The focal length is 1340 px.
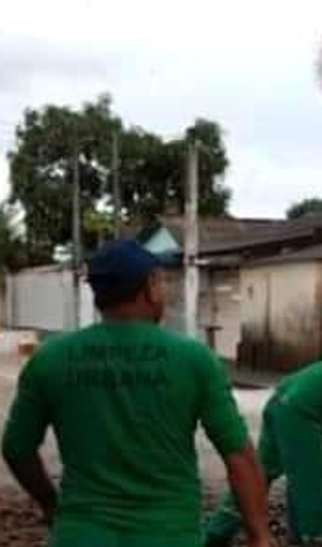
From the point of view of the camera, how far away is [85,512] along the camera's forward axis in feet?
12.4

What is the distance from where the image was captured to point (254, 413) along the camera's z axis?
59.1 feet

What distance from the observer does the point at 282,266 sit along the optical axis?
2543cm

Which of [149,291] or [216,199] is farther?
[216,199]

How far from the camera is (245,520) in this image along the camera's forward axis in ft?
12.5

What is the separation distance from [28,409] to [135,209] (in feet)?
142

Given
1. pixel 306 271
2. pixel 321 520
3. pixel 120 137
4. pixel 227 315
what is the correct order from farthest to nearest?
pixel 120 137 > pixel 227 315 > pixel 306 271 > pixel 321 520

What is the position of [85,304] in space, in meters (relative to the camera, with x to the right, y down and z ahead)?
(-2.19, 0.91, 39.02)

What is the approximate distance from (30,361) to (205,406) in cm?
54

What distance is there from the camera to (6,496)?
34.8 ft

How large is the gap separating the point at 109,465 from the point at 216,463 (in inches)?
365

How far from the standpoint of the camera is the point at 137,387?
375cm

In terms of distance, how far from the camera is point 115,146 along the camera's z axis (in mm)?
37891

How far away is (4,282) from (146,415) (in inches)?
1930

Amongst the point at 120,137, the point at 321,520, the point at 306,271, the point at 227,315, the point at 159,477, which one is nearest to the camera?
the point at 159,477

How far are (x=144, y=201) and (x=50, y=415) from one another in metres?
43.5

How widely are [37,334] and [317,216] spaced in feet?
38.1

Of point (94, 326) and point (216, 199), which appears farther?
point (216, 199)

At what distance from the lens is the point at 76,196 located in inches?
1469

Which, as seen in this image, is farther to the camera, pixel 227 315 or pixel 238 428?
pixel 227 315

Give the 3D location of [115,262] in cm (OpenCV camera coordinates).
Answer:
(-13, -3, 385)

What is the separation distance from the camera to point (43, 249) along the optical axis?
52488 mm

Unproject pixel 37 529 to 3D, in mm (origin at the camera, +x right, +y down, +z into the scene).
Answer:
(-847, 1755, 9139)
